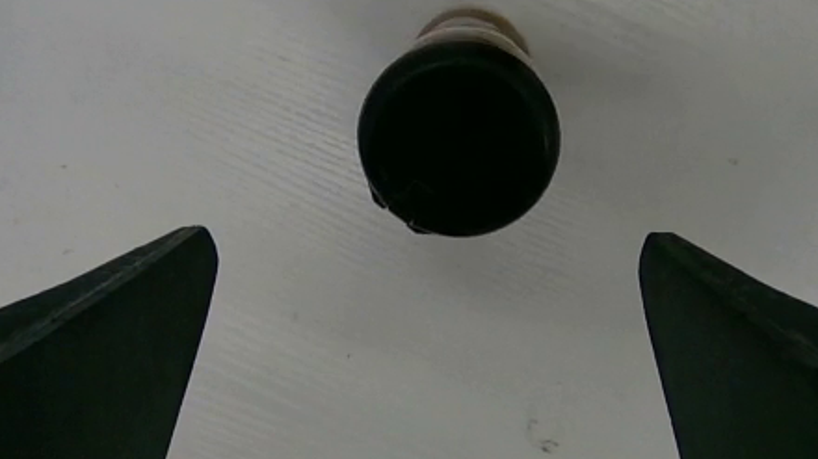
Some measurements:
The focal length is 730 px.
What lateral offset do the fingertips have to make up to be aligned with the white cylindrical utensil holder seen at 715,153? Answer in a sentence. No white cylindrical utensil holder in view, so I can't say.
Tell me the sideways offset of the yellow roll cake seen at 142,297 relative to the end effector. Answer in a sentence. I don't see a yellow roll cake.
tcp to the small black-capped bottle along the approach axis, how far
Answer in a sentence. Measured along the approach axis, the fingertips are short of the small black-capped bottle by 1.0 cm.
